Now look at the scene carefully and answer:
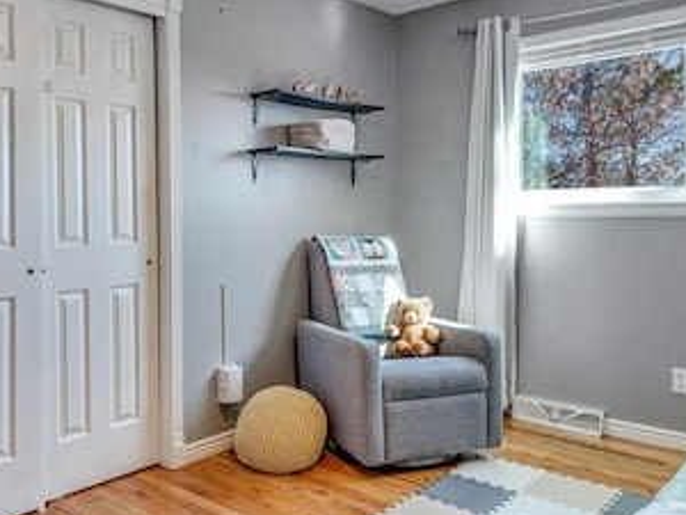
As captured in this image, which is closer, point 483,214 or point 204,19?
point 204,19

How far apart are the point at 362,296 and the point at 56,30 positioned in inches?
76.8

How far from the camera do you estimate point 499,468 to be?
3.10 m

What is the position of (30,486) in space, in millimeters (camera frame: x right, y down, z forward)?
(-1214, 886, 2445)

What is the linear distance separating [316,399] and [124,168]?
1.45m

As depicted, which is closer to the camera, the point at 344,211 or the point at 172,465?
the point at 172,465

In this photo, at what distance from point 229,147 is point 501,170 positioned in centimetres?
153

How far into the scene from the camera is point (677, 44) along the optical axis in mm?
3381

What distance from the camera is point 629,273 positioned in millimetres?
3509

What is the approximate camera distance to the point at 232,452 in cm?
320

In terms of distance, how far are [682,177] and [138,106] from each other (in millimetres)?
2640

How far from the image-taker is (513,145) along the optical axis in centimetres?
377

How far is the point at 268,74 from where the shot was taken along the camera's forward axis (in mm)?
3401

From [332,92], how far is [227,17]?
74 centimetres

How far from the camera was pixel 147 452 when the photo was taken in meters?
2.94

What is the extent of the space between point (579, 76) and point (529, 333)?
56.1 inches

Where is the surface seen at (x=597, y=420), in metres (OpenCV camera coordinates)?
(1.30, 0.84, 3.59)

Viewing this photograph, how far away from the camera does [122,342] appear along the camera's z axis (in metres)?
2.83

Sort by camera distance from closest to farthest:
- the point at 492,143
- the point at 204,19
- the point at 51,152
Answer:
the point at 51,152
the point at 204,19
the point at 492,143

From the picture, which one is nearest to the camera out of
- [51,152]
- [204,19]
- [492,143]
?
[51,152]

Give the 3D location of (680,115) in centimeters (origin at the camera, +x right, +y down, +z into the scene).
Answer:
(164, -70, 343)

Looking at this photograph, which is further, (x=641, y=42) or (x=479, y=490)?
(x=641, y=42)

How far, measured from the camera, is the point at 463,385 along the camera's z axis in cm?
311
